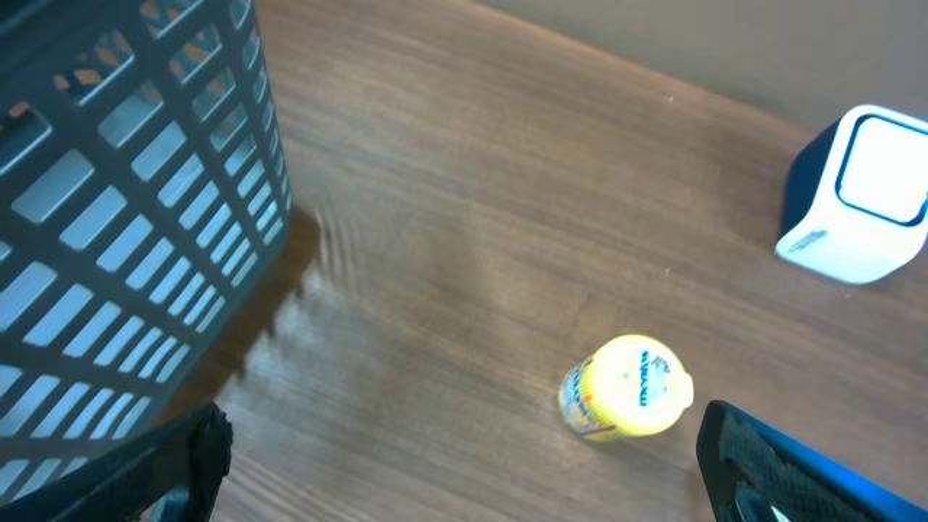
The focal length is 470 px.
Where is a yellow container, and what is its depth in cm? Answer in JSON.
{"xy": [627, 389], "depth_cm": 26.6}
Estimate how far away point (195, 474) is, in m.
0.084
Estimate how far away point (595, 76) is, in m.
0.502
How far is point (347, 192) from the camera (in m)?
0.414
